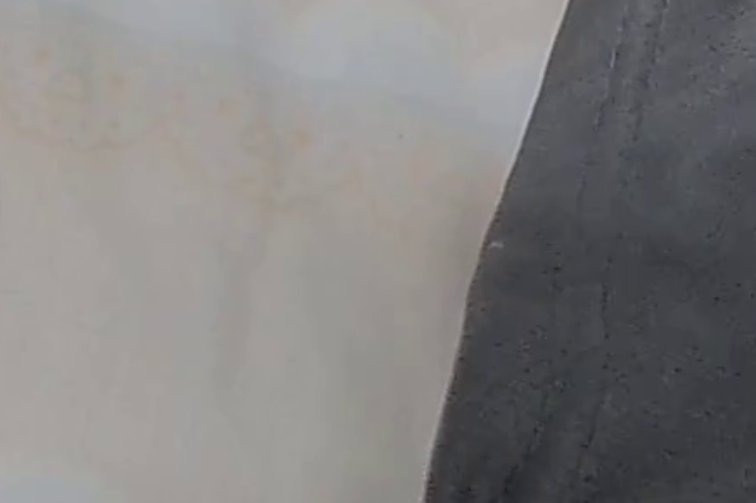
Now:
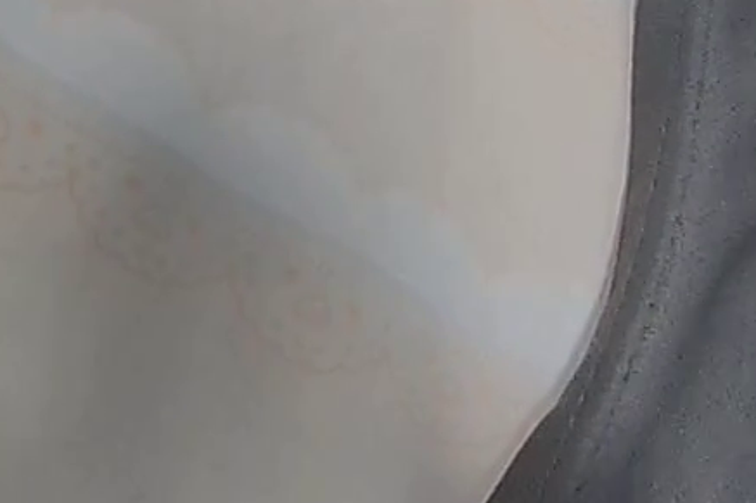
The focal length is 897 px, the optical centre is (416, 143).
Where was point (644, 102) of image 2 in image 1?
out of view
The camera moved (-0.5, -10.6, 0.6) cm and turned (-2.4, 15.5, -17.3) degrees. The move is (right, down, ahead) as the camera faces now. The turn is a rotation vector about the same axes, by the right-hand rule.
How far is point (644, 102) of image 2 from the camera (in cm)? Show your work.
In image 1: out of view, so can't triangulate
Depth ≈ 17.6 cm
